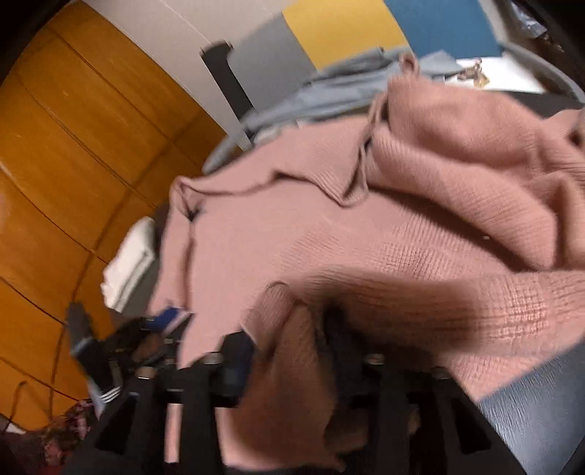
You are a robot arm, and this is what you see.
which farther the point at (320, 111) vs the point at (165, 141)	The point at (165, 141).
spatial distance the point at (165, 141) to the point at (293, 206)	1.296 m.
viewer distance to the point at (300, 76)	0.697 m.
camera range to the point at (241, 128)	0.858 m.
